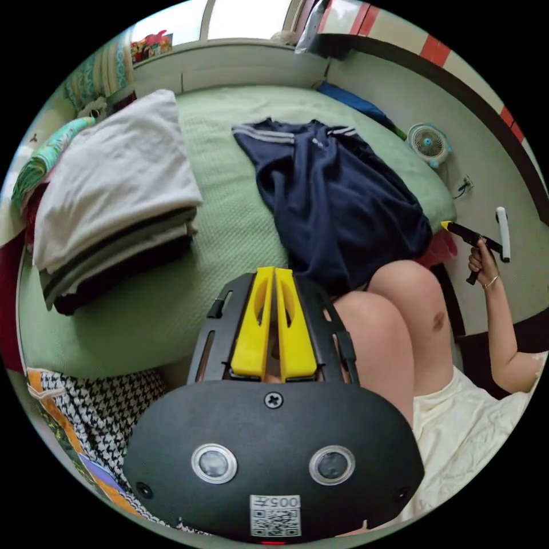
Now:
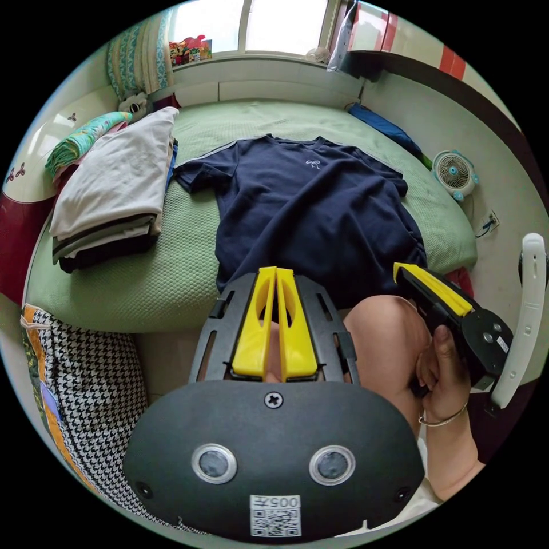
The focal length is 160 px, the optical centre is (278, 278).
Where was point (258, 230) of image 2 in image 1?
[311, 214]
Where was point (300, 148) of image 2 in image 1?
[303, 131]
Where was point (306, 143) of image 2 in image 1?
[304, 125]
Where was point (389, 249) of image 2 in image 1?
[404, 220]
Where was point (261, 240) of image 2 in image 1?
[326, 224]
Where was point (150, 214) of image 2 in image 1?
[190, 208]
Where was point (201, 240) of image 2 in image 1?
[252, 231]
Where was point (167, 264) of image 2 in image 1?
[219, 265]
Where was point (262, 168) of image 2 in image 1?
[280, 152]
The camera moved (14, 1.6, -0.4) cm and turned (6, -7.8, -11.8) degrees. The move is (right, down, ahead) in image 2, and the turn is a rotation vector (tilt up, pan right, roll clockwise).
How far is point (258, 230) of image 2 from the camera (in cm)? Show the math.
In image 1: (311, 214)
Lens distortion: small
Corrected for the turn = (311, 214) rotated by (-6, 7.8, 11.8) degrees = (344, 241)
Parallax in x = 344 - 258 = 86 px
Pixels from centre = 344 - 278 = 66 px
Depth = (focal length * move right - pixels from centre * move ahead) / parallax = (160 * 14 - 66 * (-0.4)) / 86 = (2240 - (-26.4)) / 86 = 2266.4 / 86 = 26.4 cm
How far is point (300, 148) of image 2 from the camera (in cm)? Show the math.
In image 1: (303, 131)
Lens distortion: too large to triangulate
Depth by eye ~ 37.4 cm
